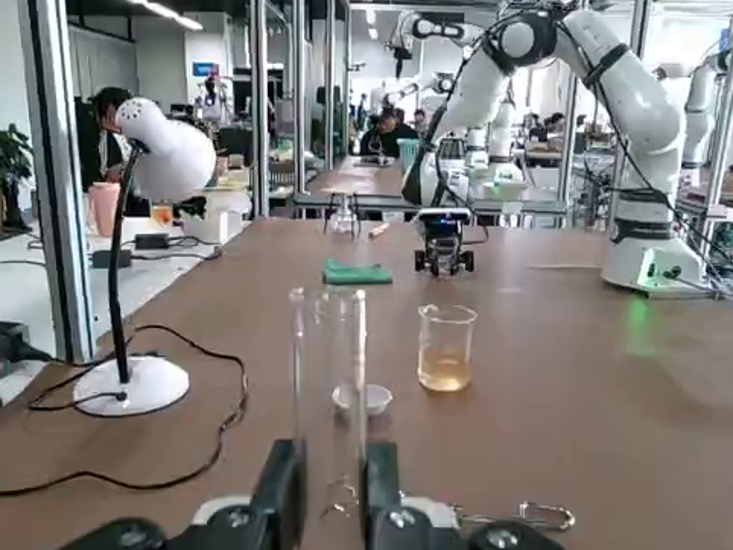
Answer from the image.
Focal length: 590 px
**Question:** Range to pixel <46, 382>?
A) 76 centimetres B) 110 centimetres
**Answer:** A) 76 centimetres

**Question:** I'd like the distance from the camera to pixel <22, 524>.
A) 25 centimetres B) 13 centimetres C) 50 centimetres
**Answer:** C) 50 centimetres

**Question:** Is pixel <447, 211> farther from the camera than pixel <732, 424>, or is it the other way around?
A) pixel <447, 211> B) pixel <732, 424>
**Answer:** A) pixel <447, 211>

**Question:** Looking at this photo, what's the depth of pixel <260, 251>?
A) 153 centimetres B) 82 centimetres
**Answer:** A) 153 centimetres

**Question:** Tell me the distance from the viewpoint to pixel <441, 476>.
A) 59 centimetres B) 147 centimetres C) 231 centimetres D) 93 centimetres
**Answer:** A) 59 centimetres

